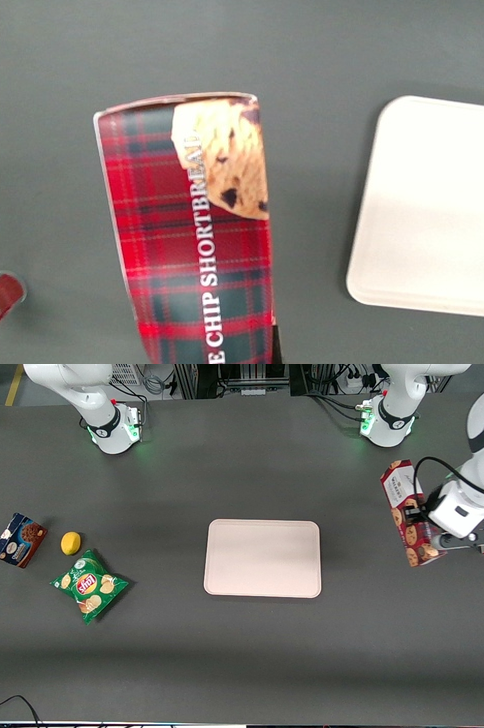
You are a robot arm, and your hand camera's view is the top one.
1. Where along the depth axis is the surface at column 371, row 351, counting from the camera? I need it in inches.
21.3 inches
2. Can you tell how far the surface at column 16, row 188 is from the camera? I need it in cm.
49.1 centimetres
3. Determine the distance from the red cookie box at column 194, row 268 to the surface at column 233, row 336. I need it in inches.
0.8 inches
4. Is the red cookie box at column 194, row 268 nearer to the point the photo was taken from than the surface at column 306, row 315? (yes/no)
yes
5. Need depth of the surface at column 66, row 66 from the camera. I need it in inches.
18.1 inches
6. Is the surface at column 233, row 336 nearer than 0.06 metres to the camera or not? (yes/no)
no
